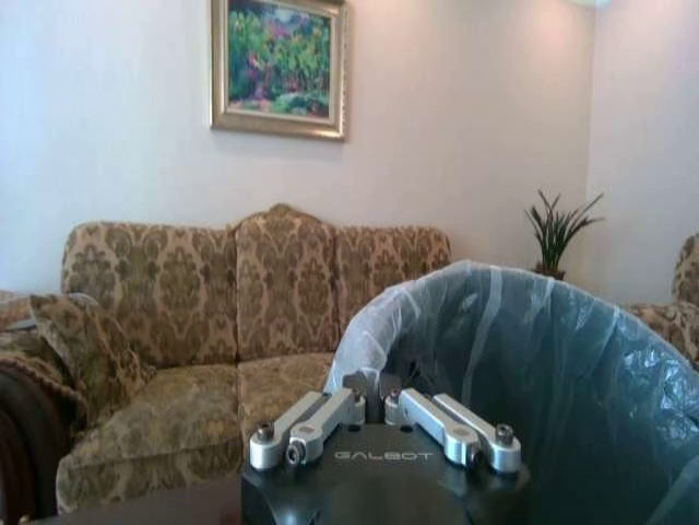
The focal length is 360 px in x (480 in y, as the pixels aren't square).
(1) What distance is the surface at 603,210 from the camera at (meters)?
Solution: 2.90 m
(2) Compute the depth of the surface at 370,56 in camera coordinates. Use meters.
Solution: 2.27 m
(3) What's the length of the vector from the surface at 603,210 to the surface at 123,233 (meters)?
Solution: 3.37 m
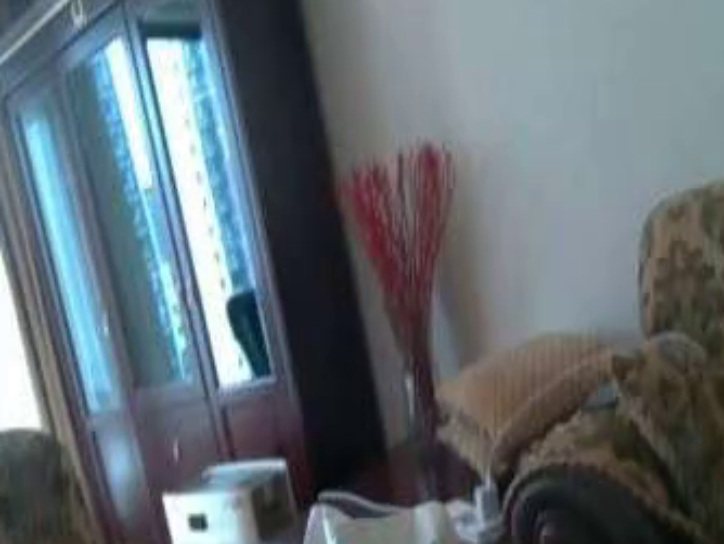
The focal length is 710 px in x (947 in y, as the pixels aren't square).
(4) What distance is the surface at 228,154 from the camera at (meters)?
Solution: 2.42 m
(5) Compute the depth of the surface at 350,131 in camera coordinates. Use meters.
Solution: 2.63 m
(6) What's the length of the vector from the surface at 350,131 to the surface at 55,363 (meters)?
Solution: 1.79 m
